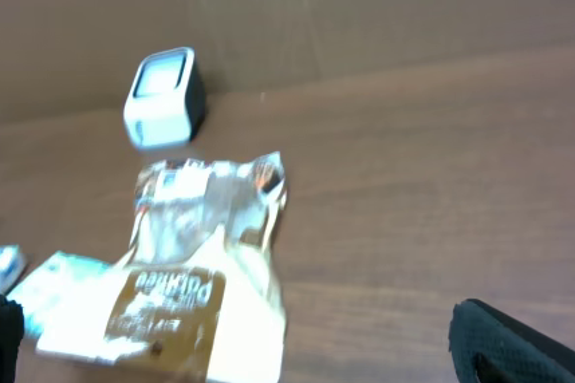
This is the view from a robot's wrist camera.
sideways offset of the packet near (181, 316) from fingertips	Left 0.04 m
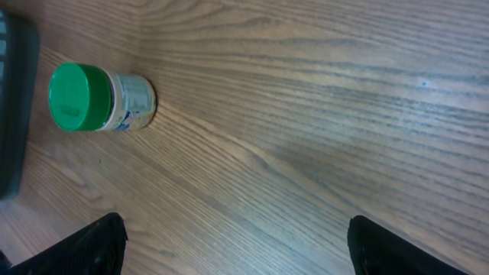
sideways offset of the jar from fingertips	Left 0.13 m
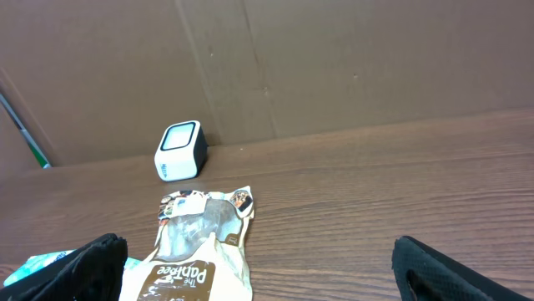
sideways offset of the packet near (193, 270) from fingertips	Left 0.08 m
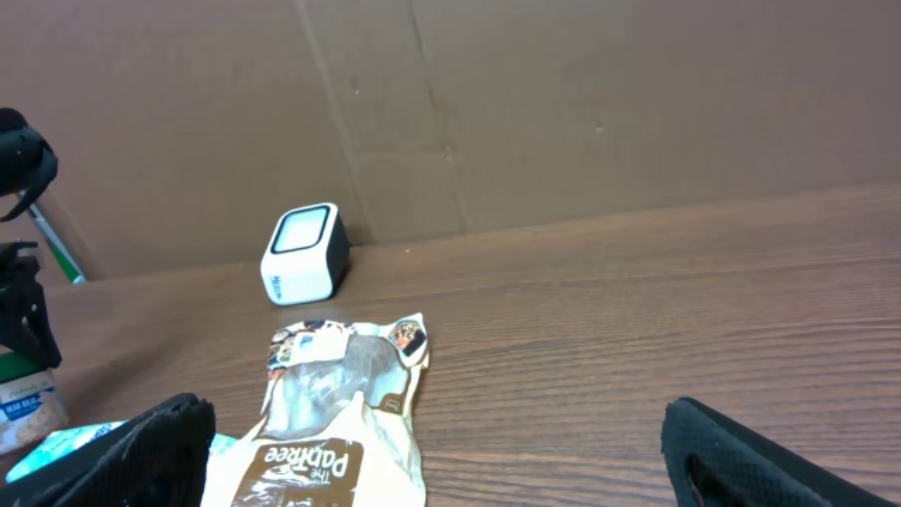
sideways offset of the packet near (327, 452) from fingertips	Left 0.08 m
